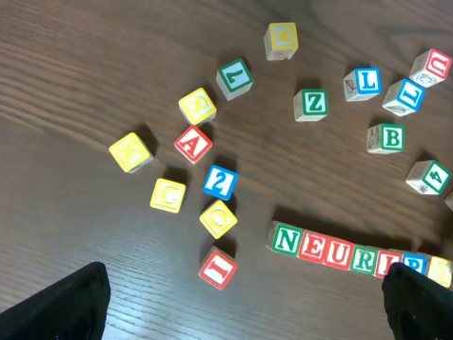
L/R offset to the yellow cube located at x=217, y=218 from the tips? Answer: 2.7 cm to the left.
Does the yellow block located at x=168, y=191 lie left or right of the jaws? Answer: Left.
Along the gripper's pointing direction, how far is the fingertip plane from the yellow block located at x=168, y=191? Answer: 20.2 cm.
How much approach distance remains between the fingertips and the yellow cube located at x=217, y=218? Answer: 19.6 cm.
